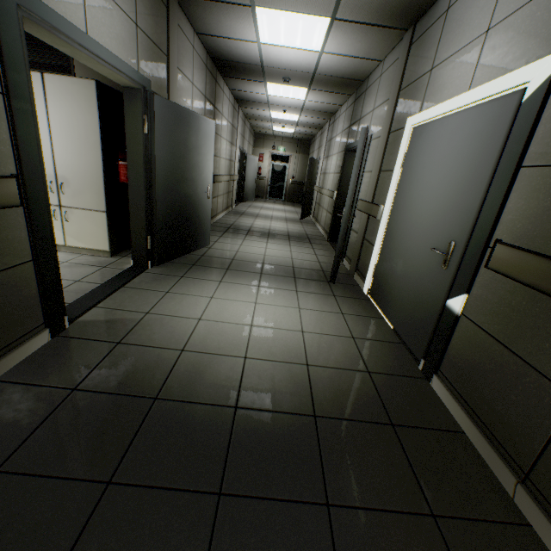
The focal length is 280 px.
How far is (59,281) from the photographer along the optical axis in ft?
7.01

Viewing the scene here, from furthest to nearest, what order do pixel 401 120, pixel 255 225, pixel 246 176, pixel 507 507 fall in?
pixel 246 176 → pixel 255 225 → pixel 401 120 → pixel 507 507

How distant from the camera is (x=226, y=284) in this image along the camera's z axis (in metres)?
3.53

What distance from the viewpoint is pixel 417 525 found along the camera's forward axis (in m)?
1.24

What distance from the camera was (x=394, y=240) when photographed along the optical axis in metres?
3.15

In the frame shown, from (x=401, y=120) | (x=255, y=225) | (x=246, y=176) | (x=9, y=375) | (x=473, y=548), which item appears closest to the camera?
(x=473, y=548)

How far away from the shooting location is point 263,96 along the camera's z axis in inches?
291

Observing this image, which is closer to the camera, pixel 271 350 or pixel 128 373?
pixel 128 373

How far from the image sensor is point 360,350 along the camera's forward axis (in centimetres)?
250

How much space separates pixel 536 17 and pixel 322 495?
2.94 m

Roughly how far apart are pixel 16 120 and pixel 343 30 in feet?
13.0

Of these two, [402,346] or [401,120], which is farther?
[401,120]

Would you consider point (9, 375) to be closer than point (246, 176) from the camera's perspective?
Yes

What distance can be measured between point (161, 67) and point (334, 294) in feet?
11.7

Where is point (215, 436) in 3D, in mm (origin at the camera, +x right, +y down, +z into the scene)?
(-332, 890, 1527)

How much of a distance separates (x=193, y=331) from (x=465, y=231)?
91.0 inches

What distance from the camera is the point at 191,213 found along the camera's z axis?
425 centimetres

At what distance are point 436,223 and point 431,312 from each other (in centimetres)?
76

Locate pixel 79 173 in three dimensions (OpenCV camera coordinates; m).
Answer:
(-2.47, -1.28, 3.47)

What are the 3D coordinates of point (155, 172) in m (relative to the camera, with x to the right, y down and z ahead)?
(-1.45, -1.24, 3.32)

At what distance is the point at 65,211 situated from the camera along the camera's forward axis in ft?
11.9

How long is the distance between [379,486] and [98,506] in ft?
4.22

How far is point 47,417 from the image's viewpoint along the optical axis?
1.50 m
